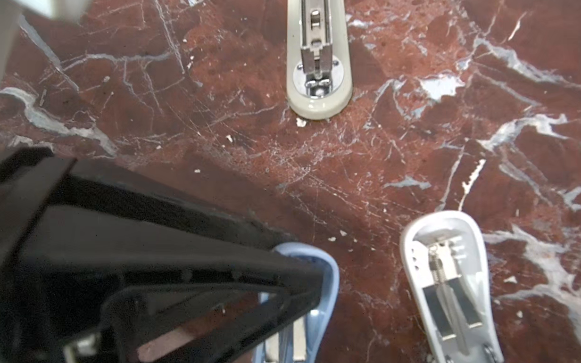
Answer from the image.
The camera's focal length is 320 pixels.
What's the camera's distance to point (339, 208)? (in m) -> From the viewpoint of this photo, point (339, 208) is 0.165 metres away.
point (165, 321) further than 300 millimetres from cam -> No.
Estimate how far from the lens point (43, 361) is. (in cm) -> The depth of point (43, 361) is 6.2 centimetres.
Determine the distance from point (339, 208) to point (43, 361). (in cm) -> The distance separating point (339, 208) and point (43, 361) is roughly 13.0 centimetres.
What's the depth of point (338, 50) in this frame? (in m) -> Point (338, 50) lies at roughly 0.190 metres from the camera.
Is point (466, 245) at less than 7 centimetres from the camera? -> No.
